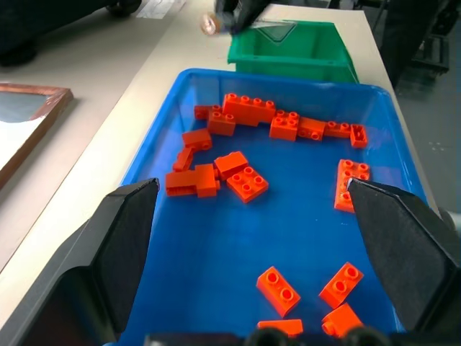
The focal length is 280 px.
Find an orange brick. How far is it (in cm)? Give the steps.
Pixel: (284, 298)
Endpoints: (262, 274), (292, 308)
Apparent span = √((292 − 262)² + (308 − 274)²) = 45 px
True span ≈ 3.0 cm
Depth = focal length × true span ÷ apparent span = 280 × 3.0 ÷ 45 = 18.7 cm
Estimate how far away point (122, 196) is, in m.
0.075
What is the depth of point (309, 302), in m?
0.203
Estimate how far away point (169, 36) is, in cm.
49.0
